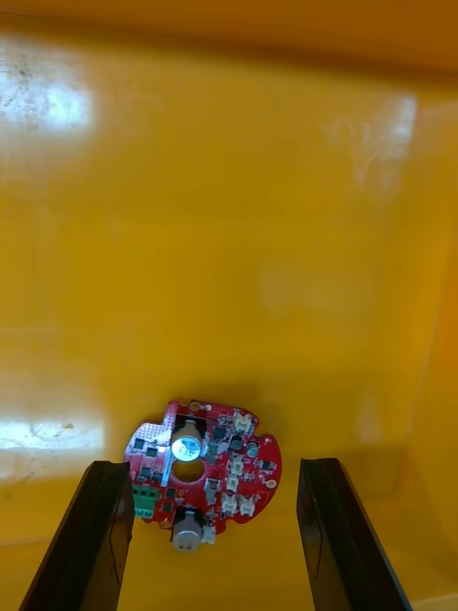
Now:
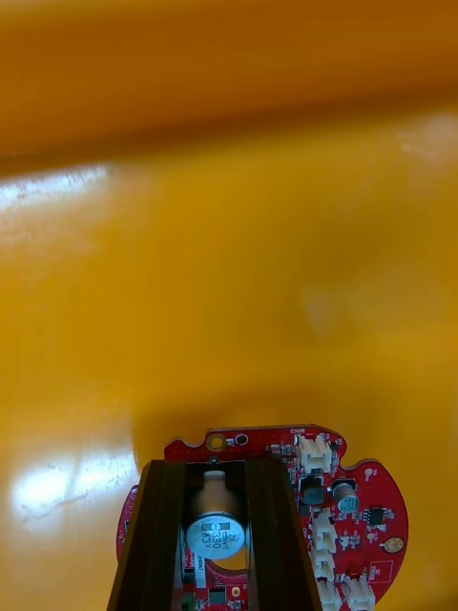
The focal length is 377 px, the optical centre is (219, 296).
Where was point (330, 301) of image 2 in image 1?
[310, 192]
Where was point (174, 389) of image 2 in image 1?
[194, 231]
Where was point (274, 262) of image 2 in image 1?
[280, 154]
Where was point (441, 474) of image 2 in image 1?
[358, 347]
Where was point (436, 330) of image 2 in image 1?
[373, 233]
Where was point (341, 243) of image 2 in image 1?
[324, 153]
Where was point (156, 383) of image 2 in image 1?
[183, 223]
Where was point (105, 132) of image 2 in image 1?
[194, 33]
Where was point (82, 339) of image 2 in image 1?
[141, 176]
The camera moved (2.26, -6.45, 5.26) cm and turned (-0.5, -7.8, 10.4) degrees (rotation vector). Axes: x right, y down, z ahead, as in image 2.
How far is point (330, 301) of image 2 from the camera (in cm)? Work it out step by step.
Match in image 1: (310, 192)
Lens distortion: small
With the camera's turn undone = (310, 192) rotated by (0.5, 7.8, -10.4) degrees = (345, 164)
Shift in y = 164 - 301 = -137 px
Pixels from centre = 164 - 296 = -132 px
Depth = (focal length * move down - pixels from centre * move ahead) / shift = (377 * (-6.45) - (-132) * 5.26) / (-137) = (-2431.65 - (-694.32)) / (-137) = -1737.33 / (-137) = 12.7 cm
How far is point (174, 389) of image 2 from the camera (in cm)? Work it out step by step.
Match in image 1: (194, 231)
Lens distortion: small
With the camera's turn undone = (194, 231) rotated by (0.5, 7.8, -10.4) degrees = (233, 229)
Shift in y = 229 - 389 = -160 px
Pixels from centre = 229 - 296 = -67 px
Depth = (focal length * move down - pixels from centre * move ahead) / shift = (377 * (-6.45) - (-67) * 5.26) / (-160) = (-2431.65 - (-352.42)) / (-160) = -2079.23 / (-160) = 13.0 cm
